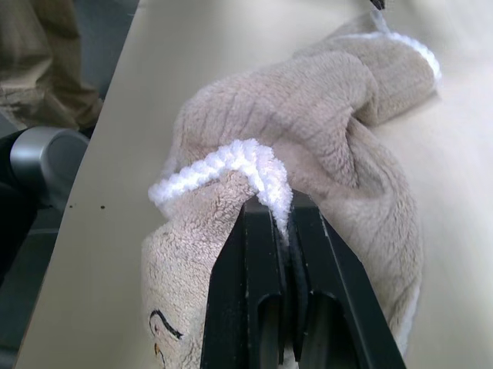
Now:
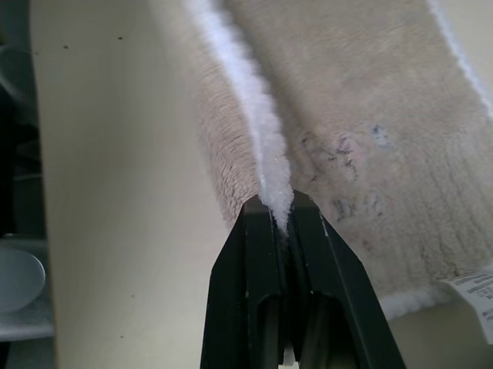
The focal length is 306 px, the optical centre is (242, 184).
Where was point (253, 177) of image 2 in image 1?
moved
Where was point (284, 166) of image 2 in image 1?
moved
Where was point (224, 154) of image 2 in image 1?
moved
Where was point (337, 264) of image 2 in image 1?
on the gripper
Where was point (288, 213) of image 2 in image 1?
moved
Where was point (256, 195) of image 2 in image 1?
moved
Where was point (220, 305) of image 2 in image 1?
on the gripper
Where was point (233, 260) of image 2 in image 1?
on the gripper
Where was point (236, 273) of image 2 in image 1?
on the gripper
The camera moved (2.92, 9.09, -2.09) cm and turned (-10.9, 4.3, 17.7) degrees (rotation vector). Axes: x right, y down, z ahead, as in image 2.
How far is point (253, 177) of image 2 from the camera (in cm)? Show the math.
Match in image 1: it moved, so can't triangulate
Depth by eye ≈ 9.0 cm
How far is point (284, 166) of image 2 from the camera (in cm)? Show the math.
Match in image 1: it moved, so can't triangulate
Depth by eye ≈ 8.7 cm
